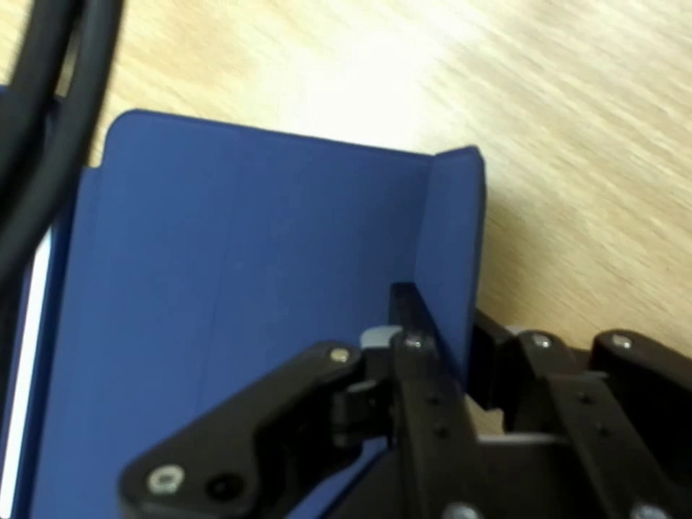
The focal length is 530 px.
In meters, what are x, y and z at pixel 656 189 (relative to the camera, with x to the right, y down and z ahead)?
(0.092, -0.021, 0.160)

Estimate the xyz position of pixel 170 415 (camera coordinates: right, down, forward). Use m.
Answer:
(-0.066, 0.059, 0.196)

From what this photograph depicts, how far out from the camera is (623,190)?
162 millimetres

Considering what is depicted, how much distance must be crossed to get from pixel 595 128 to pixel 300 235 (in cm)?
9.8

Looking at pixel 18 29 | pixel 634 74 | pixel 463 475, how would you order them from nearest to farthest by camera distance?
pixel 463 475 → pixel 634 74 → pixel 18 29

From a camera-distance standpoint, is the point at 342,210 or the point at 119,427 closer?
the point at 342,210

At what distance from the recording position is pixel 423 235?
0.557ft

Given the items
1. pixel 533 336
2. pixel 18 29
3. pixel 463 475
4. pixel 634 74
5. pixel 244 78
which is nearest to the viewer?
pixel 463 475

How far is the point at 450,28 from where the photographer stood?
0.572 feet

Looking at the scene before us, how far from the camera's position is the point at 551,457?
8.8 cm

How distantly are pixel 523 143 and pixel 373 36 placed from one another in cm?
6.2

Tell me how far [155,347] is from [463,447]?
14.2 cm

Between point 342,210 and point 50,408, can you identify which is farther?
point 50,408

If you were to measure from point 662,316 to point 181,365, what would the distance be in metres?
0.16

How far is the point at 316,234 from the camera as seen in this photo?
0.18m

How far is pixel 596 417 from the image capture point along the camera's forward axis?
95mm

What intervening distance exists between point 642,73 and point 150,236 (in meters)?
0.17

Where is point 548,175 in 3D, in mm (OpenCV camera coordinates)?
(63, -26, 168)

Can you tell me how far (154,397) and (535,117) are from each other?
0.17 meters

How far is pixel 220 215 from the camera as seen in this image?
0.19 m

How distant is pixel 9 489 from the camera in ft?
0.70

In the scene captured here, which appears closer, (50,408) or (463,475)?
(463,475)

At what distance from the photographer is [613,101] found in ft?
0.53
